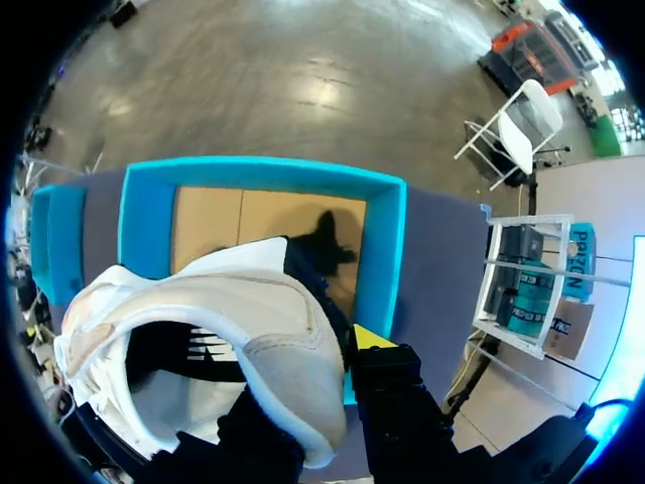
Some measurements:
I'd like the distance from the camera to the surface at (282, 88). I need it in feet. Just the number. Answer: 3.4
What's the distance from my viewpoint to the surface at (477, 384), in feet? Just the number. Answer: 4.2
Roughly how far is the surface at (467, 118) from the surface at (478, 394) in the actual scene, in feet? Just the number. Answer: 7.8
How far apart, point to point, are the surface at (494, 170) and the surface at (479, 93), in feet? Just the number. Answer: 2.9
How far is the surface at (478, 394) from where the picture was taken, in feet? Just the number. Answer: 4.0
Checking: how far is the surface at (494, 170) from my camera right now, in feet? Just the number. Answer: 4.4
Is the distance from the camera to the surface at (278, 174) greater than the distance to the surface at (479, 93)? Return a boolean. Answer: false
